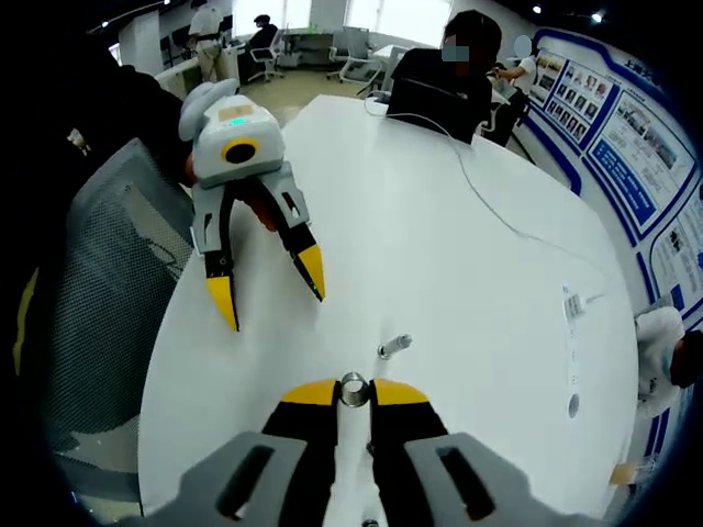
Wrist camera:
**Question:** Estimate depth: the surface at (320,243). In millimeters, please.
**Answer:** Roughly 268 mm from the viewpoint.

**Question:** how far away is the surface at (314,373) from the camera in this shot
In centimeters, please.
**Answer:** Roughly 19.9 cm.

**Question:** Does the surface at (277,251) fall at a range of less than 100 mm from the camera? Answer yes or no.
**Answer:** no

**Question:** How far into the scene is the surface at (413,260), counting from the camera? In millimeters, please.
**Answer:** About 274 mm from the camera.

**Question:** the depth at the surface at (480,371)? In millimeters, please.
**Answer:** Roughly 217 mm.

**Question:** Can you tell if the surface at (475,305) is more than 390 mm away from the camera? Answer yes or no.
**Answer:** no

